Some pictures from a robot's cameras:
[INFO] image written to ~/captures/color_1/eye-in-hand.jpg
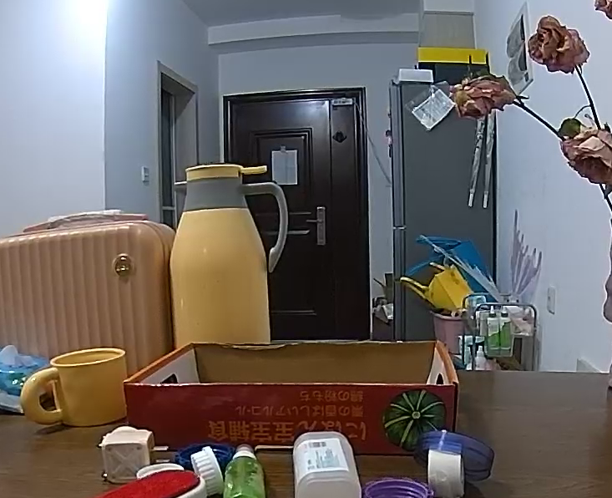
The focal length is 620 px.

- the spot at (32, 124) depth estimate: 3.13 metres
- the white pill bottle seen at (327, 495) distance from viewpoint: 0.37 metres
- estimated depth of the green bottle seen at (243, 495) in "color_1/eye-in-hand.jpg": 0.42 metres
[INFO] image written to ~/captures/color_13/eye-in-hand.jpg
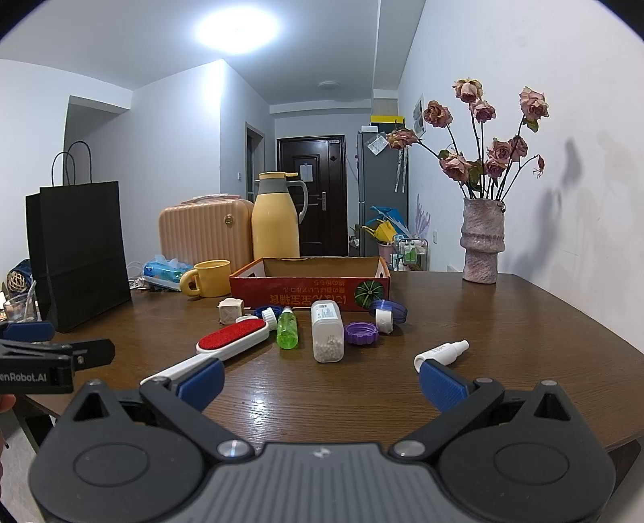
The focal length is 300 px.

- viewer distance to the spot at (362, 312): 0.59 metres
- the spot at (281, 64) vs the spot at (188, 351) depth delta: 2.39 metres
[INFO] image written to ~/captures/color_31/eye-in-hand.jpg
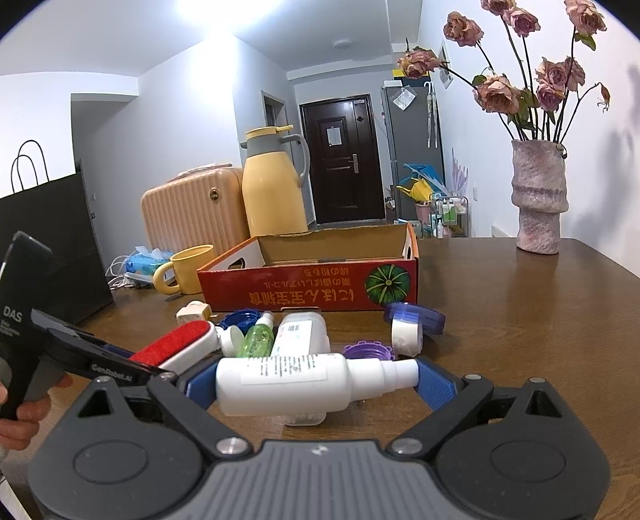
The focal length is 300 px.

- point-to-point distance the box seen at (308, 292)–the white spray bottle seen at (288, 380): 0.29 metres
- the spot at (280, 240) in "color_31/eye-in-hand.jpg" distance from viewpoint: 0.63 metres
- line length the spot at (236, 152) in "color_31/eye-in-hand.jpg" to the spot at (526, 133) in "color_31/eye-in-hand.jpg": 2.77 metres
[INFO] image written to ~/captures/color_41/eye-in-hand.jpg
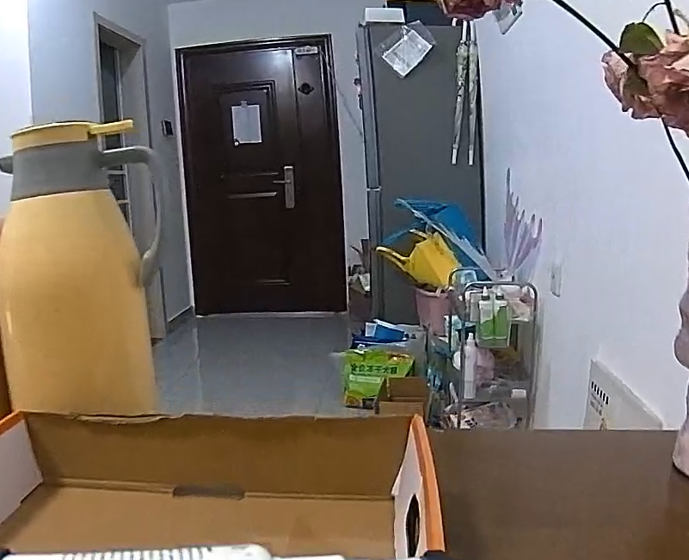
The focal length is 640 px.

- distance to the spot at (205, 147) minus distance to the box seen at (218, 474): 4.31 metres
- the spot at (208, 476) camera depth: 0.48 metres
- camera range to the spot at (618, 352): 1.35 metres
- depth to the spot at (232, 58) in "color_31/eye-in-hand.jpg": 2.36 metres
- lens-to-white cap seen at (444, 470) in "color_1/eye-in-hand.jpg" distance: 0.45 metres
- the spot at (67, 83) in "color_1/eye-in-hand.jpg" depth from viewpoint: 3.10 metres
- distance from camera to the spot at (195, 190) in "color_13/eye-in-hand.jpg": 2.91 metres
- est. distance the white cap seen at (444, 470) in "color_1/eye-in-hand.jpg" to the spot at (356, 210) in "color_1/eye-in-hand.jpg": 4.75 metres
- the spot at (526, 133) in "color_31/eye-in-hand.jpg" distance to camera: 0.45 metres
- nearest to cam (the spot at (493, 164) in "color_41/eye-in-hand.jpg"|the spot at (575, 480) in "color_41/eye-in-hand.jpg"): The spot at (575, 480) in "color_41/eye-in-hand.jpg"
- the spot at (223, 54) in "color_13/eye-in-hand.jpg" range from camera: 2.40 metres
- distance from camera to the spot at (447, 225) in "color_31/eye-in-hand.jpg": 1.97 metres
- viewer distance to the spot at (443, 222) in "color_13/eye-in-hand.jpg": 1.88 metres
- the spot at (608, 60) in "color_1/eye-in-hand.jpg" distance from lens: 1.46 metres
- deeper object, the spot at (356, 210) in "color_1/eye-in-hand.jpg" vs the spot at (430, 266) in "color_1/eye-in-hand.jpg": The spot at (356, 210) in "color_1/eye-in-hand.jpg"
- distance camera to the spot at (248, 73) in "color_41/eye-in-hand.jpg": 4.70 metres
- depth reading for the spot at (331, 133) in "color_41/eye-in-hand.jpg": 4.72 metres
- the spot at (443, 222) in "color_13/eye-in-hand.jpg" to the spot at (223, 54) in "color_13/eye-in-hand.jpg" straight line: 2.91 metres
